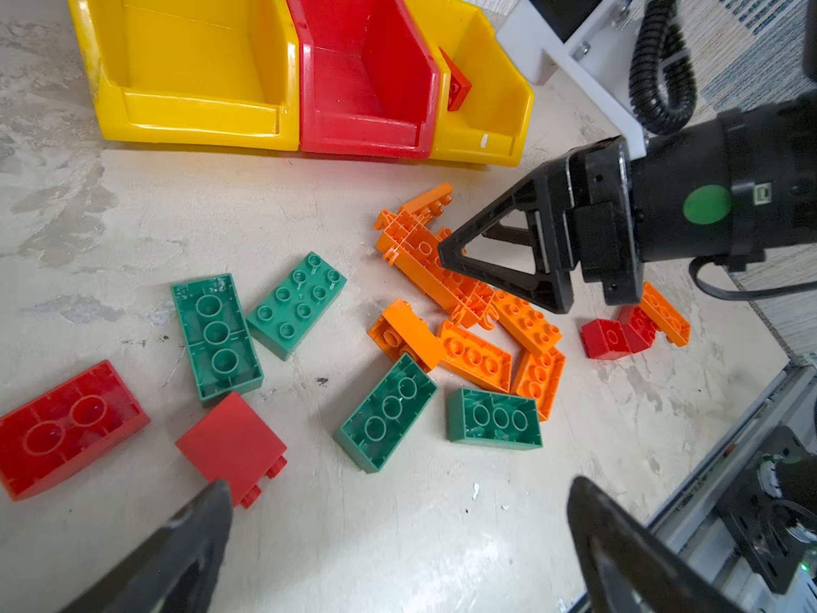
In pixel coordinates where y counts downward from the top row, which of the green brick at [368, 435] or the green lego at [283, 317] has the smaller y value?
the green lego
If y counts upward from the bottom of the image, does min(y of the green brick at [368, 435], y of the green lego at [283, 317]) equal the y of the green brick at [368, 435]?
yes
